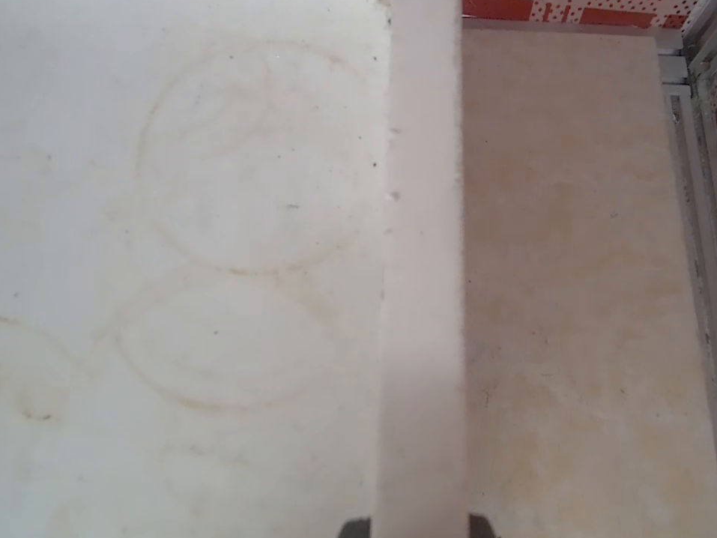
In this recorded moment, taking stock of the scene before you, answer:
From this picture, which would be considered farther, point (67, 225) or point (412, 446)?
point (67, 225)

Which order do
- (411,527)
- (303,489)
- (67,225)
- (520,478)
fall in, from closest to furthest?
(411,527)
(303,489)
(67,225)
(520,478)

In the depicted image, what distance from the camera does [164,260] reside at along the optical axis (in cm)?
13.0

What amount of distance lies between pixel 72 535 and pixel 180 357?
0.04 m

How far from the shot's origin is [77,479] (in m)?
0.12

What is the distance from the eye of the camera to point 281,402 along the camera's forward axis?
11.6 centimetres

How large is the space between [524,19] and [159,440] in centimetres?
49.4

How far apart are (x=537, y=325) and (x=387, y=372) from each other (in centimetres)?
31.8

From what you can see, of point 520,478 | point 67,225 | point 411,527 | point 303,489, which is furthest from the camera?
point 520,478

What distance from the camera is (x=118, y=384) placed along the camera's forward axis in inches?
4.78

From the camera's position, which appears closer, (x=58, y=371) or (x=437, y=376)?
(x=437, y=376)

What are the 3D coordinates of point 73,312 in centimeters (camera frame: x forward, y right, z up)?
(12.9, -6.8, -1.0)

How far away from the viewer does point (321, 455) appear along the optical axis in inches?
4.37

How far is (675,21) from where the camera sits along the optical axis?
1.515 ft

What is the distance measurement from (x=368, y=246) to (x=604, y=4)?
1.524ft

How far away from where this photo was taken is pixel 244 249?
0.13m

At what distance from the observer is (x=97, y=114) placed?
0.15 m

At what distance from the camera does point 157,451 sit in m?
0.12

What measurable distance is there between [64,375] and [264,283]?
1.97 inches

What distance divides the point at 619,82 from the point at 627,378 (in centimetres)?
24.8

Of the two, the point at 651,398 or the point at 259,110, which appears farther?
the point at 651,398

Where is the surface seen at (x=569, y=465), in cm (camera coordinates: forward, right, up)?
(34.4, 15.1, -13.1)

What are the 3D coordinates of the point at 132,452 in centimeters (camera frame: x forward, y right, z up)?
(11.6, -4.9, -3.8)
